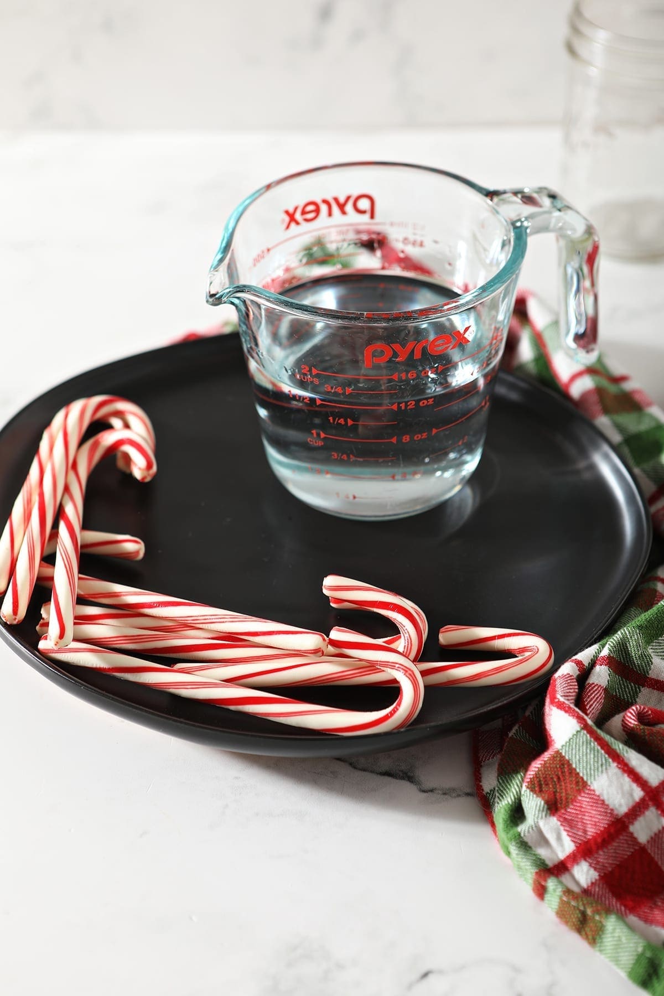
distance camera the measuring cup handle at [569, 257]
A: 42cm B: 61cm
B

